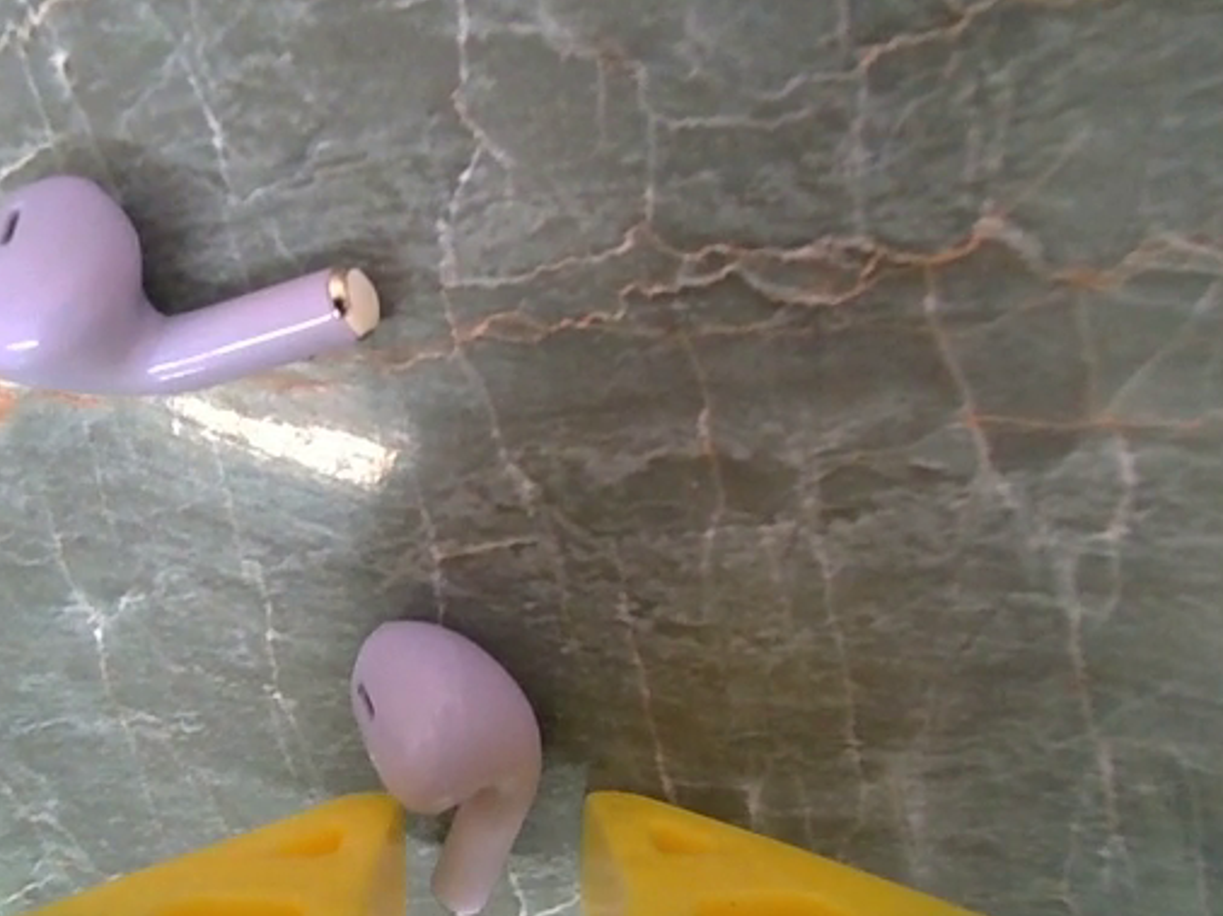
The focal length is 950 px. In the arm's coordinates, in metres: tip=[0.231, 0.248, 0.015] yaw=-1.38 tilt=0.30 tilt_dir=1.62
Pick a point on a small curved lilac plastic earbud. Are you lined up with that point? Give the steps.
Small curved lilac plastic earbud: pixel (448, 726)
Spot straight below the gripper: (496, 833)
Offset right in the picture: about -0.001 m
Offset up in the picture: about 0.019 m
Picture right, in the arm's axes = (cos(yaw), sin(yaw)) = (cos(-1.38), sin(-1.38)) = (0.190, -0.982)
Picture up, in the arm's axes = (-sin(yaw), cos(yaw)) = (0.982, 0.190)
Move = offset right * picture right + offset up * picture up = -0.001 * (0.190, -0.982) + 0.019 * (0.982, 0.190) = (0.018, 0.005) m
New position = tip + move = (0.231, 0.248) + (0.018, 0.005) = (0.249, 0.253) m
Distance to move = sqrt(0.018^2 + 0.005^2) = 0.019 m
Lined up (within 0.02 m)? 0.019 < 0.02, so yes
